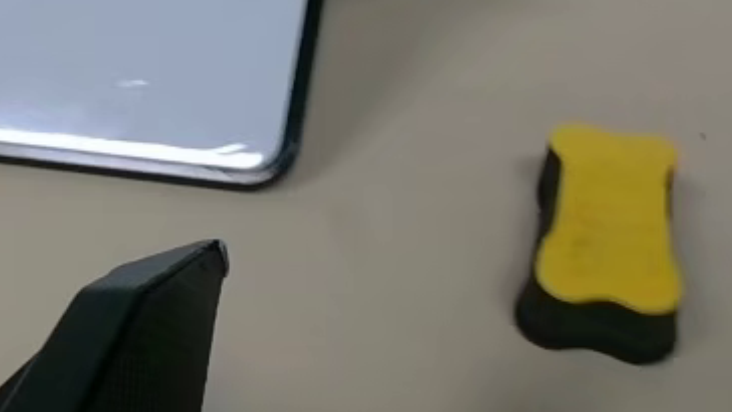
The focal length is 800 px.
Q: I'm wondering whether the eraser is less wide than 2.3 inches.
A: yes
